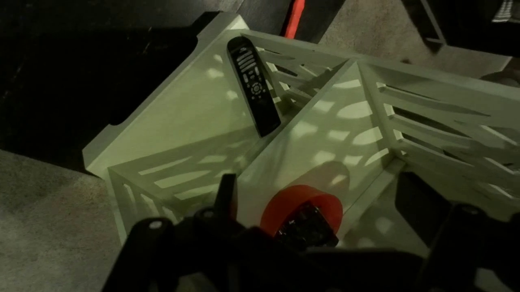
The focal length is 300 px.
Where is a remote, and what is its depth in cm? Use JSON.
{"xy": [253, 87], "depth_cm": 64.0}
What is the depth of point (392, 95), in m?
0.354
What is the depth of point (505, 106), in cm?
24.4
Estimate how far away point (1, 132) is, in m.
0.543
